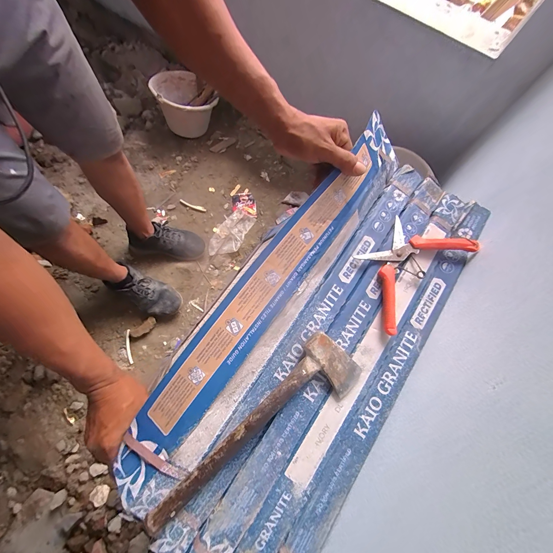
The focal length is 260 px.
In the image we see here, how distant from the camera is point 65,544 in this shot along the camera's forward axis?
0.726 m

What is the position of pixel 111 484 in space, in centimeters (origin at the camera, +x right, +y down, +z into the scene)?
(-47.1, 59.5, 75.3)

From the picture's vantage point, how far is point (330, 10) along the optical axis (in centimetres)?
73.0

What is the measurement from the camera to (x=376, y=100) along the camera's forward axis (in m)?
0.812

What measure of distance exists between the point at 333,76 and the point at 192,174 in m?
0.609

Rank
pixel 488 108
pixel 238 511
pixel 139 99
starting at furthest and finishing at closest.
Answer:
1. pixel 139 99
2. pixel 488 108
3. pixel 238 511

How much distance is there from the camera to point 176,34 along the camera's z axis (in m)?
0.311

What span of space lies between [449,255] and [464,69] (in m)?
0.608

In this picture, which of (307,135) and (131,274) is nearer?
(307,135)

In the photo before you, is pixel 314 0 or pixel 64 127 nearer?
pixel 64 127

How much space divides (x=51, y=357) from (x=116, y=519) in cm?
70.9

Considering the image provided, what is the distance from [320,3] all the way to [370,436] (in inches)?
40.64

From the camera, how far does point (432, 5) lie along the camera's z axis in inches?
25.92

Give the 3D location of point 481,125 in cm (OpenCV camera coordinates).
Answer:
(53.1, -39.2, 68.3)

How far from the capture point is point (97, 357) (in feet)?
1.116

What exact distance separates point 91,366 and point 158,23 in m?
0.422

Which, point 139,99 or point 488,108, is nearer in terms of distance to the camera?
point 488,108

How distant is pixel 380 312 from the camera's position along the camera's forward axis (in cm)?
36.0

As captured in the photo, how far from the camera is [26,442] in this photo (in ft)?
2.573

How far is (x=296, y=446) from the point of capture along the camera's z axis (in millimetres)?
316

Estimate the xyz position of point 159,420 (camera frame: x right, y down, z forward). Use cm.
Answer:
(-14.1, 17.3, 31.7)

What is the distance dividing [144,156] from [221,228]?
0.453m

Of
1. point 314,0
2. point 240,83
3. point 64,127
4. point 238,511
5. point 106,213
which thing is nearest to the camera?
point 238,511
